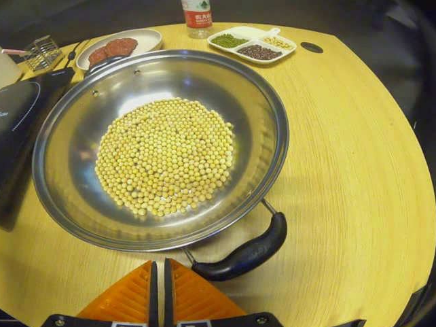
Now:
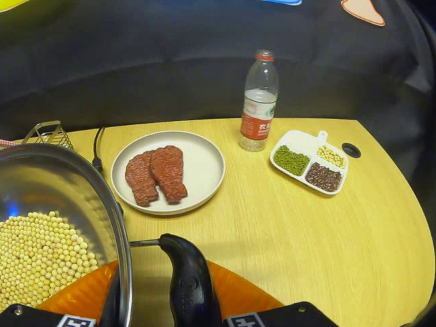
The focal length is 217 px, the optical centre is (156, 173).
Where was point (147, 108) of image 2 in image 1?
[121, 21]
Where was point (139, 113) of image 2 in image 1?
[116, 26]
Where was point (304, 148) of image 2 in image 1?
[249, 36]
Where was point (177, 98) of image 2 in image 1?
[143, 12]
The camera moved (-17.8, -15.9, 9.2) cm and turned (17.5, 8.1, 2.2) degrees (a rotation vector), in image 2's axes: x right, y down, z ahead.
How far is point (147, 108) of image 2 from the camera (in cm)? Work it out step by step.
Match in image 1: (121, 21)
Lens distortion: too large to triangulate
Depth by eye ≈ 51.6 cm
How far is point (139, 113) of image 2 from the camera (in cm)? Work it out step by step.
Match in image 1: (116, 26)
Lens distortion: too large to triangulate
Depth by eye ≈ 52.9 cm
